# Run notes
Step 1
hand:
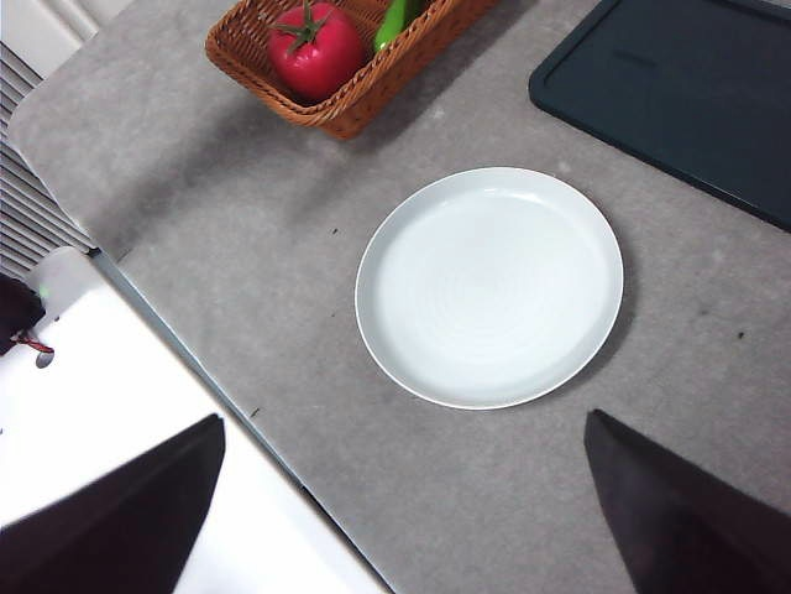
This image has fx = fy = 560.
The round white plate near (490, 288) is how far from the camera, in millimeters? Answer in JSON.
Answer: {"value_mm": 397}
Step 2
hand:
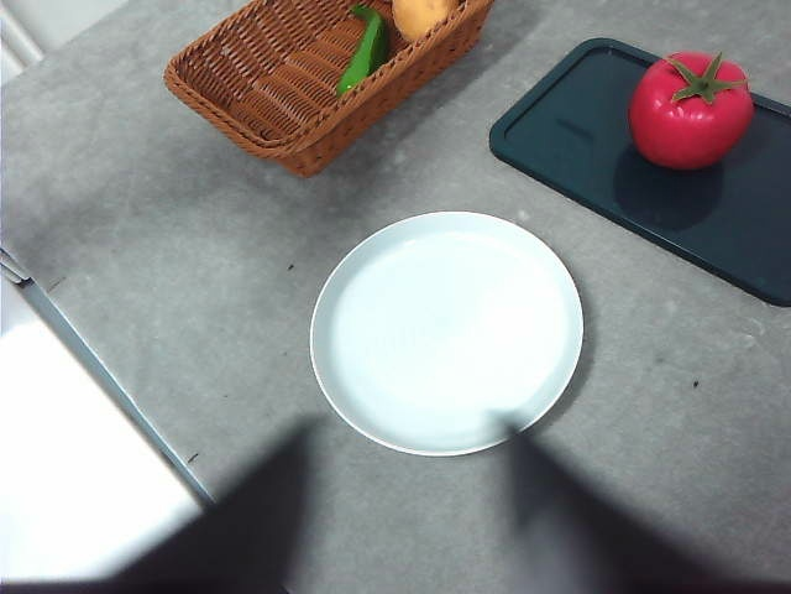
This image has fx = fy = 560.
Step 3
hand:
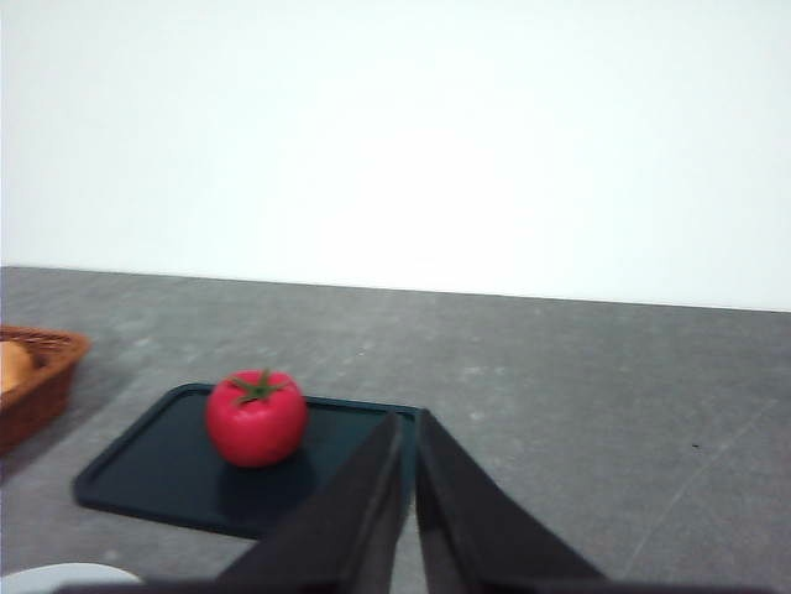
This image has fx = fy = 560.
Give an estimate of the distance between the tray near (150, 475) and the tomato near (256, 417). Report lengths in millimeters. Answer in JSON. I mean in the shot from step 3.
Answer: {"value_mm": 108}
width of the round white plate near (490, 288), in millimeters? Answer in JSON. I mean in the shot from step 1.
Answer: {"value_mm": 185}
